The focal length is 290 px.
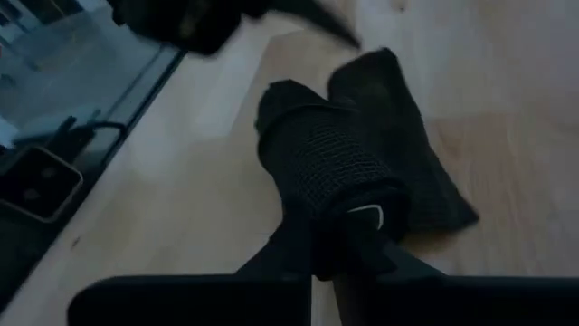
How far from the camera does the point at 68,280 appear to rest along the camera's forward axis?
17.6cm

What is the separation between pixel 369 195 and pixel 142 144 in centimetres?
21.6

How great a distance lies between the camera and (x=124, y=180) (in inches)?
8.76

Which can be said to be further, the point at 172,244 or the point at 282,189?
the point at 172,244

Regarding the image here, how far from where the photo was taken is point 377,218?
0.096 meters

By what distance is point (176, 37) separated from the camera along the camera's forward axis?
0.519 ft

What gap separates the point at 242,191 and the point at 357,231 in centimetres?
10.4

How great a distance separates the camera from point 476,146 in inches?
5.43

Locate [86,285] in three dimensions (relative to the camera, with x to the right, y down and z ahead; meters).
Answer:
(-0.119, 0.070, 0.169)

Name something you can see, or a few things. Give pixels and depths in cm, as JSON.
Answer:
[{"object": "flat loose strip", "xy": [408, 172], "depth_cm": 12.1}, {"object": "roll", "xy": [322, 163], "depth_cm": 10.2}]

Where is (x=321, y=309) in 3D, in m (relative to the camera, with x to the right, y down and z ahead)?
(0.012, 0.057, 0.116)

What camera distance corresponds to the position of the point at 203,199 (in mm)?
179

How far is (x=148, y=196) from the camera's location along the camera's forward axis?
0.199 metres

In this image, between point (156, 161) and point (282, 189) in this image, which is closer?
point (282, 189)

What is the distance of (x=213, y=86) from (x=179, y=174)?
0.102 meters

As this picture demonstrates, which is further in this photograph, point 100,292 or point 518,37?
point 518,37

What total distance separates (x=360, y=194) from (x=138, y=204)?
0.164 m

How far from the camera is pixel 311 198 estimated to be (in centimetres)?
9.6
